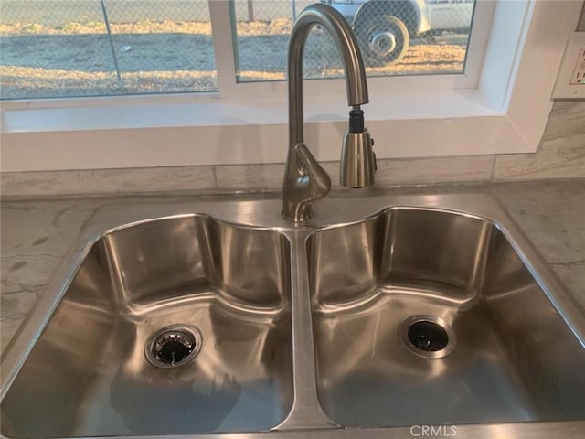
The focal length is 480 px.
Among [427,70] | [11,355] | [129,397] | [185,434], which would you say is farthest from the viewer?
[427,70]

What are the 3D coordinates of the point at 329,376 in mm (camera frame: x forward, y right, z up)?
(807, 63, -266)

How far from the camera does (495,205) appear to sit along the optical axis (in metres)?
0.94

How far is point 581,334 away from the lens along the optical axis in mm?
657

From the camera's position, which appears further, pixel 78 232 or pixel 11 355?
pixel 78 232

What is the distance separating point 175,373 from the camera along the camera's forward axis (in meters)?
0.81

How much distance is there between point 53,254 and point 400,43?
0.82m

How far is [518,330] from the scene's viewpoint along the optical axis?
81 cm

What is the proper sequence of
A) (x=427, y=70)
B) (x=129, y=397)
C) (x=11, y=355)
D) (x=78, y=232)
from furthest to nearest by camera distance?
(x=427, y=70) > (x=78, y=232) > (x=129, y=397) > (x=11, y=355)

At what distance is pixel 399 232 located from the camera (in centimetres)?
96

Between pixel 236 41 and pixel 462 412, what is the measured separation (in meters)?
0.83

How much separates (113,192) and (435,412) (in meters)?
0.75

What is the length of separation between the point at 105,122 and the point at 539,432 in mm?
903

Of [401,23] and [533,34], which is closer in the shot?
[533,34]

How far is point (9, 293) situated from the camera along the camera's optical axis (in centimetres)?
76

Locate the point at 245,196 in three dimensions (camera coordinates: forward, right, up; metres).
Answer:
(1.01, -0.10, 0.05)

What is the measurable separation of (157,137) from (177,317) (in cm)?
36

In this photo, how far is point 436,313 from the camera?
93 centimetres

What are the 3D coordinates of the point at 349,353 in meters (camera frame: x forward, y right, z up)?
(0.85, 0.10, -0.24)

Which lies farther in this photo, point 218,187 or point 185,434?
point 218,187

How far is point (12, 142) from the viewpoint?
0.94 metres

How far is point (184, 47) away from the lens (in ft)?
3.43

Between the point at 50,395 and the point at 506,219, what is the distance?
83 centimetres
